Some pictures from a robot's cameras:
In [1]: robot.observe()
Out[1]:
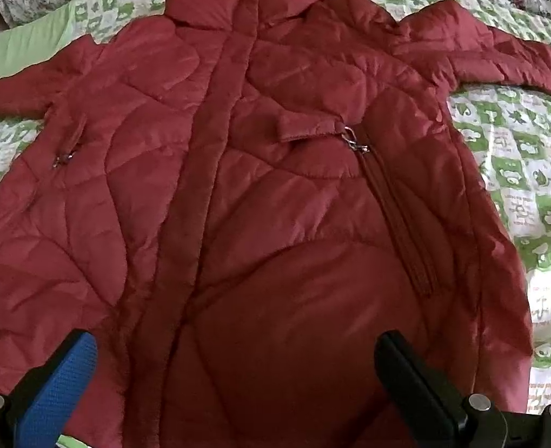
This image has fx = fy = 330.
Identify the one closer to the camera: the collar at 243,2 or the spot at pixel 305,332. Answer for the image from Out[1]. spot at pixel 305,332
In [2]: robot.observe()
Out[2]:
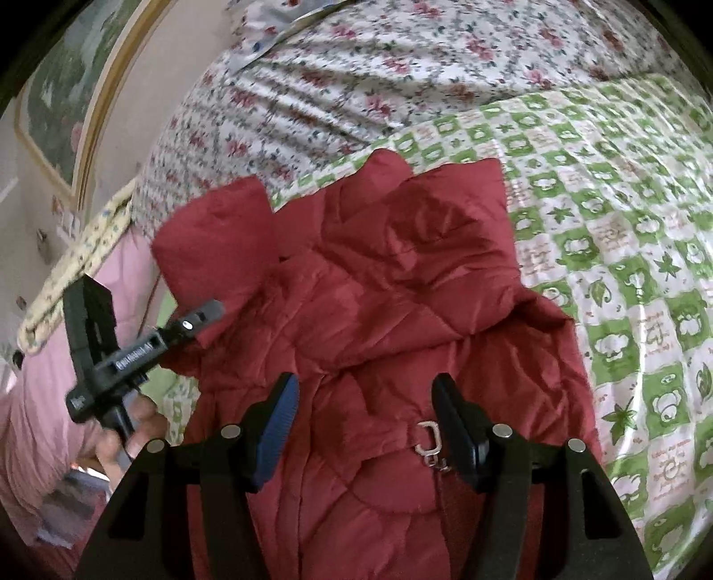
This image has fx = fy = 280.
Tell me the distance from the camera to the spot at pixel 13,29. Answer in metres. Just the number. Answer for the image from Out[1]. 0.581
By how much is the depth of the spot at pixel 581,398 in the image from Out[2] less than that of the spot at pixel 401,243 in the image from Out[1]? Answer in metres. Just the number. 0.112
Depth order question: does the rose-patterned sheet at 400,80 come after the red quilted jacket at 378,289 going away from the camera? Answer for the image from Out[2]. yes
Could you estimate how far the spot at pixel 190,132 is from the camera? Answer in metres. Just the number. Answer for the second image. 0.404
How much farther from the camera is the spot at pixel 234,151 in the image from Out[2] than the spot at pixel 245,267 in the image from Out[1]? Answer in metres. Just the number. 0.204
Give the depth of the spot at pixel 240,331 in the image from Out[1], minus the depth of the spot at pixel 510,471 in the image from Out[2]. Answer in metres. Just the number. 0.149
